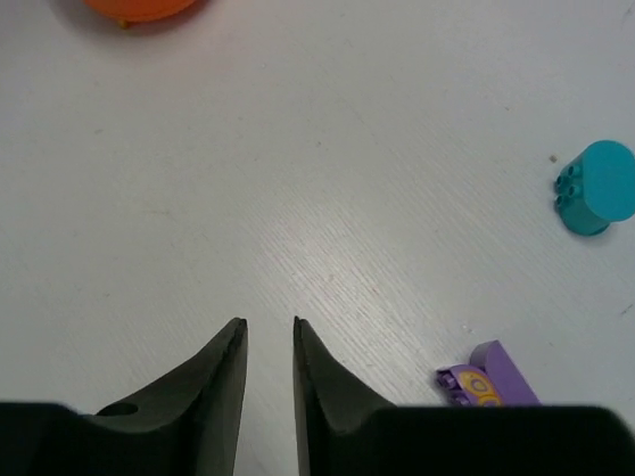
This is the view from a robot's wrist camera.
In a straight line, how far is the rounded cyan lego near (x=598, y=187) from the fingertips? 29.2cm
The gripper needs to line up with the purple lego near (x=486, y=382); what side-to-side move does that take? Right: 13.4cm
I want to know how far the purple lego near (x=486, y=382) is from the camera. 28.6cm
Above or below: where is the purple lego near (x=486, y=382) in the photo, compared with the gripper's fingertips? Below
